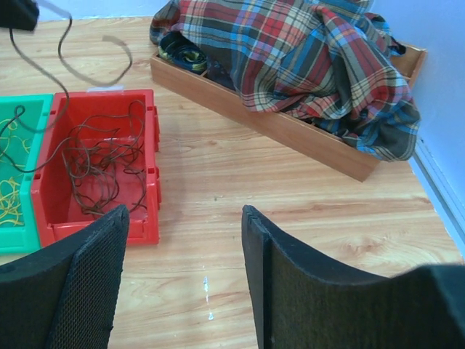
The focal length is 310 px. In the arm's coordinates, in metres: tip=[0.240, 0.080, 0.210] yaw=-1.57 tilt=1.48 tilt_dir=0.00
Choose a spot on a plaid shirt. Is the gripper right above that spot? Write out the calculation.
Plaid shirt: pixel (302, 51)
Going straight down, the gripper lands at: (192, 309)
Error right in the image: about 0.119 m
Error up in the image: about 0.237 m
Image right, in the arm's axes = (cos(yaw), sin(yaw)) = (cos(-1.57), sin(-1.57)) = (0.001, -1.000)
Image up, in the arm's axes = (-sin(yaw), cos(yaw)) = (1.000, 0.001)
Move = error right * image right + error up * image up = 0.119 * (0.001, -1.000) + 0.237 * (1.000, 0.001) = (0.237, -0.119) m
New position = tip + move = (0.240, 0.080) + (0.237, -0.119) = (0.477, -0.039) m
Length of the move = sqrt(0.237^2 + (-0.119)^2) = 0.265 m
Lined up (within 0.02 m)? 0.265 >= 0.02, so no
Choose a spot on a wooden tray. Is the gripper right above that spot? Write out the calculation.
Wooden tray: pixel (290, 131)
Going straight down, the gripper lands at: (192, 309)
Error right in the image: about 0.126 m
Error up in the image: about 0.213 m
Image right, in the arm's axes = (cos(yaw), sin(yaw)) = (cos(-1.57), sin(-1.57)) = (0.001, -1.000)
Image up, in the arm's axes = (-sin(yaw), cos(yaw)) = (1.000, 0.001)
Move = error right * image right + error up * image up = 0.126 * (0.001, -1.000) + 0.213 * (1.000, 0.001) = (0.213, -0.126) m
New position = tip + move = (0.240, 0.080) + (0.213, -0.126) = (0.453, -0.046) m
Length of the move = sqrt(0.213^2 + (-0.126)^2) = 0.247 m
Lined up (within 0.02 m)? 0.247 >= 0.02, so no
